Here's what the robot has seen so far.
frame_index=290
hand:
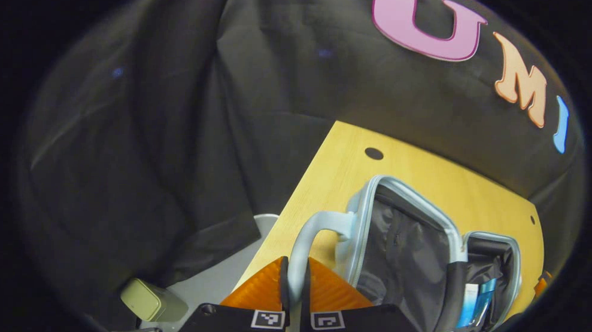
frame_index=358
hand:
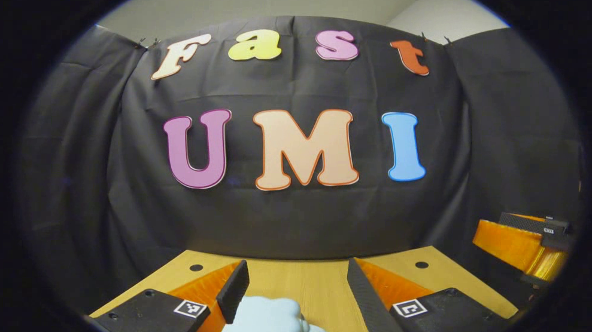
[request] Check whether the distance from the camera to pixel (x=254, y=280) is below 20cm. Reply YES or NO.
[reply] NO.
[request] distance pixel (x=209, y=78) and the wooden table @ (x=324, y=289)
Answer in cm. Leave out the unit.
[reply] 91.0
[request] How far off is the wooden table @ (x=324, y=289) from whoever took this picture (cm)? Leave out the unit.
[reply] 44.0
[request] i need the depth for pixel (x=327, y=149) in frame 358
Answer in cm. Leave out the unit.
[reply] 61.4
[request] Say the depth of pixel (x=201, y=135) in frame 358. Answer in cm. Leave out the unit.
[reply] 61.3
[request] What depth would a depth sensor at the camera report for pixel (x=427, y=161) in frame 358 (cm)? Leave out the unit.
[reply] 61.6
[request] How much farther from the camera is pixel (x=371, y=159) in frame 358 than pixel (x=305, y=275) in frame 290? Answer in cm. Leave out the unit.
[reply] 51.1
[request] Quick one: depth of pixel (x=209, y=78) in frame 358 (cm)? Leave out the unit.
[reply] 61.6
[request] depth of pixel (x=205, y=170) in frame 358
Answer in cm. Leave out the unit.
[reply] 61.3
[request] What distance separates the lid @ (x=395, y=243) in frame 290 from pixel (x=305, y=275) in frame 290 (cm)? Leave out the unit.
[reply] 20.5
